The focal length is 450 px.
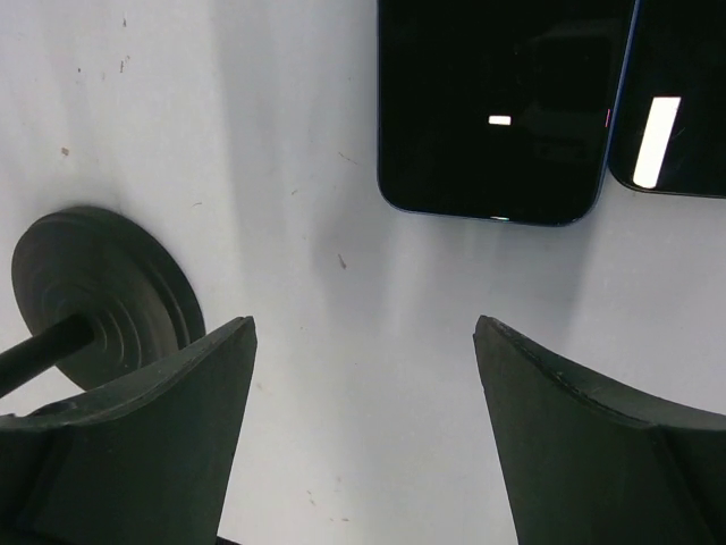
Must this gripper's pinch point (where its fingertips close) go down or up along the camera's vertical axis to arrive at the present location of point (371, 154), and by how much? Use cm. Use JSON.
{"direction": "up", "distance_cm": 6.0}

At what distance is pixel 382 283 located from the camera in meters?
0.18

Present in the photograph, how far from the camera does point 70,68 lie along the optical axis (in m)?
0.19

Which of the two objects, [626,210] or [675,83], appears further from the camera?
[626,210]

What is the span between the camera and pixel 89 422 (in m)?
0.07

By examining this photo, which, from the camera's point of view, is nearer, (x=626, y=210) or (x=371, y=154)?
(x=626, y=210)

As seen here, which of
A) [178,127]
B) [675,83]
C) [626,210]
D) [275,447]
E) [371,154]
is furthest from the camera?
[275,447]

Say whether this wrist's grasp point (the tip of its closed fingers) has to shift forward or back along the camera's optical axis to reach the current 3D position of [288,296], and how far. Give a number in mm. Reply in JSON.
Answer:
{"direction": "forward", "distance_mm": 45}

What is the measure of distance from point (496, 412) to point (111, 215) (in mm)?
190

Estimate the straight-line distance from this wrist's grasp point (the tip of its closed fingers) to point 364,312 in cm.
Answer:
3.5

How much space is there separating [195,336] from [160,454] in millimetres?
139

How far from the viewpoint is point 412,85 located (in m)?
0.14

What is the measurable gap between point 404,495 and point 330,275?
12.0 centimetres

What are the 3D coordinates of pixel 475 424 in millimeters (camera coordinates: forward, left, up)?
(188, -46, -63)

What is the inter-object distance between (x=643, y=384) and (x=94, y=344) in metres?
0.24

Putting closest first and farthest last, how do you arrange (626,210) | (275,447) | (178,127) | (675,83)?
1. (675,83)
2. (626,210)
3. (178,127)
4. (275,447)

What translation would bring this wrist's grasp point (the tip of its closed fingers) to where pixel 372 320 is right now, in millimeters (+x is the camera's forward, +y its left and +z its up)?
(36, -3, -2)

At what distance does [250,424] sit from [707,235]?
0.22 metres

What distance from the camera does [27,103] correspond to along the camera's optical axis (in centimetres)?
20.2

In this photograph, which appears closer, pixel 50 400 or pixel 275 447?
pixel 275 447

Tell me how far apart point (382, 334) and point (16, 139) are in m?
0.20

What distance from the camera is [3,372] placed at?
182 mm

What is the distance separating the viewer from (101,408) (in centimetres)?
7.5

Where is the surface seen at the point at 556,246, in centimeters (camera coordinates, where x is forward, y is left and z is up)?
(14.9, -6.4, 1.0)

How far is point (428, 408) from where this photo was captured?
0.633ft

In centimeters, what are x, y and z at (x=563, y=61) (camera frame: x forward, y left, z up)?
(12.3, -5.5, 6.0)

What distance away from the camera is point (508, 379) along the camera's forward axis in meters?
0.12
